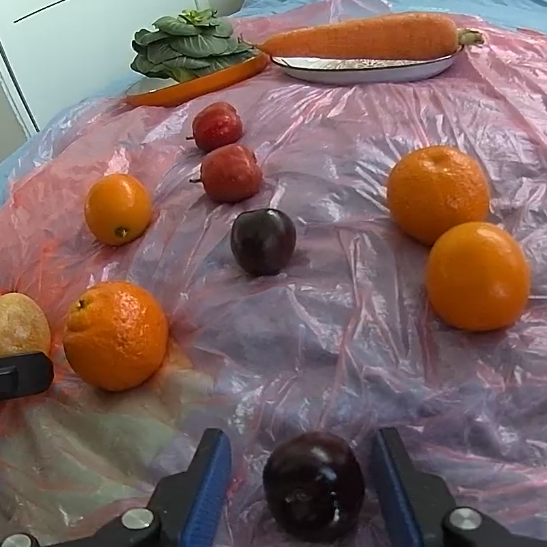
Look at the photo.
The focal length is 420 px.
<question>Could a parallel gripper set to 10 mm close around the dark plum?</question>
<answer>No.</answer>
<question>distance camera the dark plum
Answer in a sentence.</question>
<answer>The camera sees the dark plum at a depth of 100 mm.</answer>
